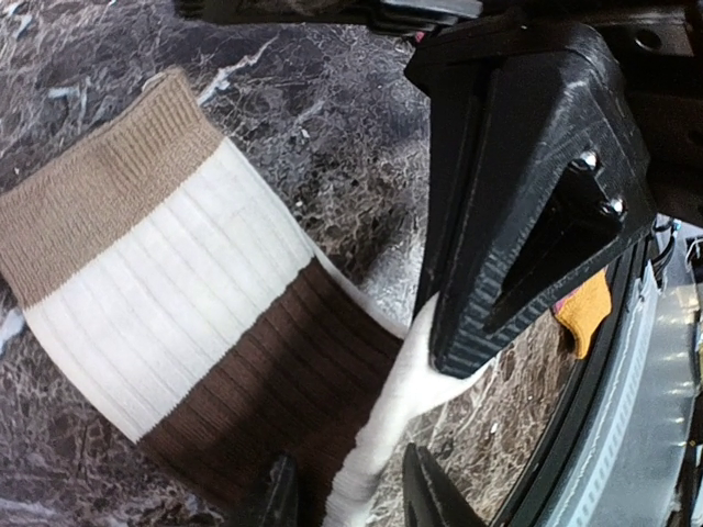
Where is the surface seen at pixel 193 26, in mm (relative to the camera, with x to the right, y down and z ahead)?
(-57, -92, 118)

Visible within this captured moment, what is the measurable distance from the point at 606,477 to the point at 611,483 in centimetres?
1.7

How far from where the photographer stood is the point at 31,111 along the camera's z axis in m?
0.085

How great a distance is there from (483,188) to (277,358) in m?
0.069

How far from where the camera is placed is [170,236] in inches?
3.61

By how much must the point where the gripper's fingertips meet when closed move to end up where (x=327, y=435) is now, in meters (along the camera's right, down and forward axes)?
(-0.006, -0.003, 0.010)

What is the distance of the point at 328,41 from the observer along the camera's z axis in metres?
0.150

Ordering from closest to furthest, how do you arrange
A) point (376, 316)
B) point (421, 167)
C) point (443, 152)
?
point (443, 152), point (376, 316), point (421, 167)

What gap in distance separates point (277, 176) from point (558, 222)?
92 millimetres

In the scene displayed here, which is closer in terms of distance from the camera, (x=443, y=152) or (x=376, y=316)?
(x=443, y=152)

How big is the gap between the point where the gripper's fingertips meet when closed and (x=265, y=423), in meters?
0.025

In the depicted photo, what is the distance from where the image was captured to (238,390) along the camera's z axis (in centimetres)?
9.4

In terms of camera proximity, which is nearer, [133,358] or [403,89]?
[133,358]

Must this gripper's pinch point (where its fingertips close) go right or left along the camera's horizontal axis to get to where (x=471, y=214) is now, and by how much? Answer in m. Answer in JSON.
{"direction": "right", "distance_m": 0.026}

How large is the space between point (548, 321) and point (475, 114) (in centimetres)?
16.3

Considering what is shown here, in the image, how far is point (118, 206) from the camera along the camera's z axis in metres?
0.086

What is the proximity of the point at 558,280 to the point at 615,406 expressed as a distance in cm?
24.5

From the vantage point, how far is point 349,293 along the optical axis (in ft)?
0.410

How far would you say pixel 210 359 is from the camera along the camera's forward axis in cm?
9.2

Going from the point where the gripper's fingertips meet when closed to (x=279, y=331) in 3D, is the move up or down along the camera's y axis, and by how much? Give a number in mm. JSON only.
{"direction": "up", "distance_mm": 33}

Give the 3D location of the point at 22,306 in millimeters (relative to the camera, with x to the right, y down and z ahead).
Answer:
(-85, 11, 75)

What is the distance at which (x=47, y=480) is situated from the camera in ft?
0.238

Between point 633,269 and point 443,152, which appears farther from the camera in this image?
point 633,269

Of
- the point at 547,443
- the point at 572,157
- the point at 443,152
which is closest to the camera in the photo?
the point at 572,157

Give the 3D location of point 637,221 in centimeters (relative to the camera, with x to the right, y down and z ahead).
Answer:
(8.3, -1.2, 8.3)

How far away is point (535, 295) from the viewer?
0.294 feet
